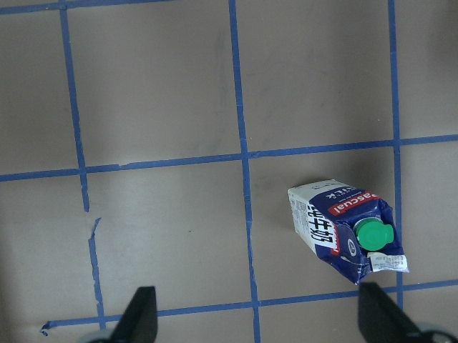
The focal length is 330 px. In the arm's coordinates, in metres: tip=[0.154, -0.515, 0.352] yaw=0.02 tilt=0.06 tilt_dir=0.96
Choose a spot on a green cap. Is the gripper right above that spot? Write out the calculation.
Green cap: pixel (374, 234)
Where the gripper would land: (231, 198)
Gap right in the picture ≈ 0.135 m
Gap up in the picture ≈ -0.013 m
Picture right, in the arm's axes = (cos(yaw), sin(yaw)) = (cos(0.02), sin(0.02)) = (1.000, 0.020)
Picture up, in the arm's axes = (-sin(yaw), cos(yaw)) = (-0.020, 1.000)
Move = gap right × picture right + gap up × picture up = 0.135 × (1.000, 0.020) + (-0.013) × (-0.020, 1.000) = (0.135, -0.010) m
New position = tip + move = (0.154, -0.515) + (0.135, -0.010) = (0.289, -0.525) m
Length of the move = √(0.135² + (-0.010)²) = 0.135 m
Lined up (within 0.02 m)? 0.135 ≥ 0.02, so no
